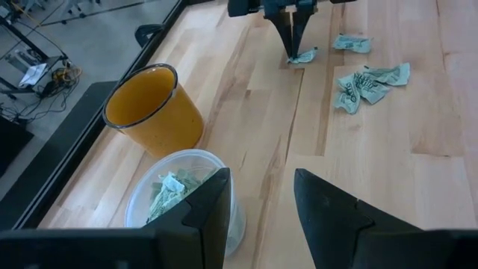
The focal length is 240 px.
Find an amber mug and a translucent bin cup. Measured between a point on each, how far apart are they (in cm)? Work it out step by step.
Amber mug: pixel (163, 125), depth ≈ 30.2 cm
Translucent bin cup: pixel (196, 161), depth ≈ 23.6 cm
Difference across the image ≈ 6.6 cm
Depth difference = 30.2 - 23.6 = 6.6 cm
Straight-line distance = sqrt(difference across the image^2 + depth difference^2) = sqrt(6.6^2 + 6.6^2) = 9.3 cm
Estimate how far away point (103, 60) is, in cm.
262.3
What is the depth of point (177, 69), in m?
0.491
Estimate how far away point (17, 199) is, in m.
1.776
